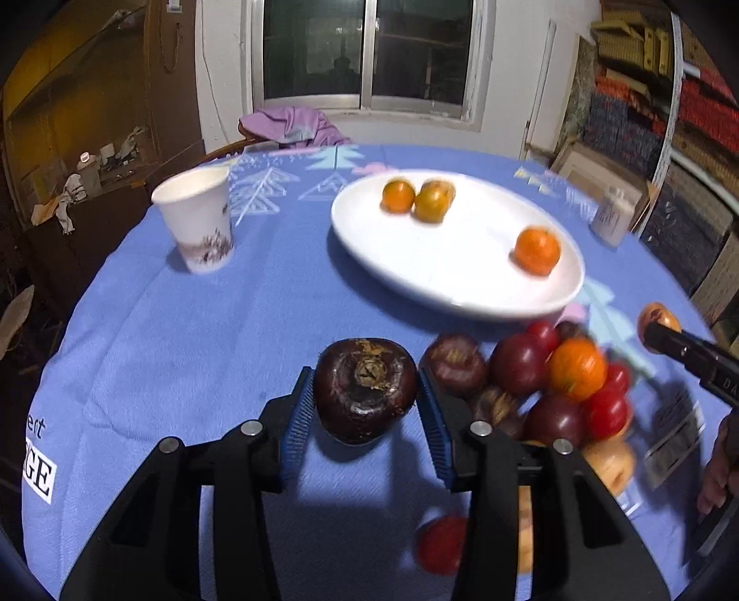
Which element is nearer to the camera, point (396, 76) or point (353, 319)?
point (353, 319)

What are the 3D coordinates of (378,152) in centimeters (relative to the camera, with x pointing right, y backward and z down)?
(2.6, -48.4, -28.8)

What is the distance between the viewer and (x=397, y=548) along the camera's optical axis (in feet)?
0.327

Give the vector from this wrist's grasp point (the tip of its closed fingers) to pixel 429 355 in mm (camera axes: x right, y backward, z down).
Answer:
(39, -35, -5)

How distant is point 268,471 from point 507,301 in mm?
213

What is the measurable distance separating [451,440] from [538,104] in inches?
66.65

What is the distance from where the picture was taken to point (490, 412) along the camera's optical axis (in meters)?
0.134

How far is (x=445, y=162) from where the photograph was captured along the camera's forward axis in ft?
1.570

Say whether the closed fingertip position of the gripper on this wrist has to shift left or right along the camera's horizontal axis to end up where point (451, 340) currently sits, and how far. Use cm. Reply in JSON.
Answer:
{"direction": "right", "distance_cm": 5.4}

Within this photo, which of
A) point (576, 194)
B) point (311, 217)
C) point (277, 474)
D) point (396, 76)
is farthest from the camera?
point (396, 76)

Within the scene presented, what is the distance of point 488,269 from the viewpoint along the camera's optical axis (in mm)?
245

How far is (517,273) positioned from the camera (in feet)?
0.794

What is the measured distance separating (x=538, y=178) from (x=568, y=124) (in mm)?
1209

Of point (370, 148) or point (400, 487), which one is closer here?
point (400, 487)

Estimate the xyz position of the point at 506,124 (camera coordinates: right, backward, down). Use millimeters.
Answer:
(745, -1140, -949)

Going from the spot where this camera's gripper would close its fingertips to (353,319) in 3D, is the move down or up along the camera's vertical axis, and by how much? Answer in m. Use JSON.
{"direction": "up", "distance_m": 0.024}

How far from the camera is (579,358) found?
13.7 cm

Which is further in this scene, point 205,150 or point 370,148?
point 205,150

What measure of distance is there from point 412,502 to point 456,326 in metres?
0.128

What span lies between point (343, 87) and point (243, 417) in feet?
4.907

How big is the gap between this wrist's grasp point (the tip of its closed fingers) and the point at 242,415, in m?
0.078

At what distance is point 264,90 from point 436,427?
1.580 m

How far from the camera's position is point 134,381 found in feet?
0.475

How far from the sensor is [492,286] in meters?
0.227

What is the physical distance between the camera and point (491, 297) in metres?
0.216

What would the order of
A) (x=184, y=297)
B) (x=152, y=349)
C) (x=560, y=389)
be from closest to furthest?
(x=560, y=389), (x=152, y=349), (x=184, y=297)

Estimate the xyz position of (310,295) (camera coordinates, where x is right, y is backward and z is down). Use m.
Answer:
(-0.042, -0.219, -0.007)
